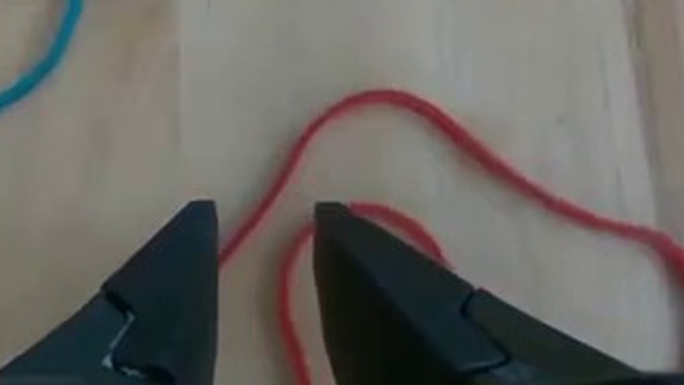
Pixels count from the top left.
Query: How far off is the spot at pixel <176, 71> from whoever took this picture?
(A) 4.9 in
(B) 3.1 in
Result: (A) 4.9 in
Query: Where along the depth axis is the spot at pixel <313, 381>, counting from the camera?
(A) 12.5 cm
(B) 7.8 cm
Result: (A) 12.5 cm
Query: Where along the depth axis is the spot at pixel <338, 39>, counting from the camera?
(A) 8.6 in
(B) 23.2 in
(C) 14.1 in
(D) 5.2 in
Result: (D) 5.2 in
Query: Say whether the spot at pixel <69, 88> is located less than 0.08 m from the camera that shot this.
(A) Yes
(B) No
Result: (B) No
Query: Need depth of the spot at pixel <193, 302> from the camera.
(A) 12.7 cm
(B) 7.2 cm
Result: (B) 7.2 cm
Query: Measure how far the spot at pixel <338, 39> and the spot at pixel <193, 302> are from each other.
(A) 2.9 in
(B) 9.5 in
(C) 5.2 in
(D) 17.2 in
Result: (A) 2.9 in
